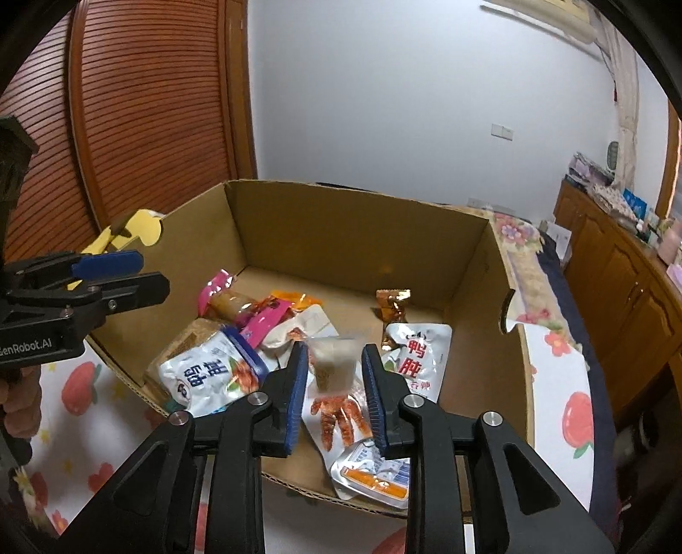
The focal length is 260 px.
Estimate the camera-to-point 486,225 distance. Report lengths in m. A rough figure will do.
That's 0.21 meters.
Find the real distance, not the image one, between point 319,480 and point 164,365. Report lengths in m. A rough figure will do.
I'd say 0.15 meters.
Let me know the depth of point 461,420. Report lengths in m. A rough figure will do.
About 0.07 meters from the camera.
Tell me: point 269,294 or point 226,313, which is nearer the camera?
Point 226,313 is closer to the camera.
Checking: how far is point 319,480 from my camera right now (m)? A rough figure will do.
That's 0.15 meters.
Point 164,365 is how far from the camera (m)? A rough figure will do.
Approximately 0.18 meters.
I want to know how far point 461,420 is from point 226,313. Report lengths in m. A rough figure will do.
They're about 0.24 meters apart.
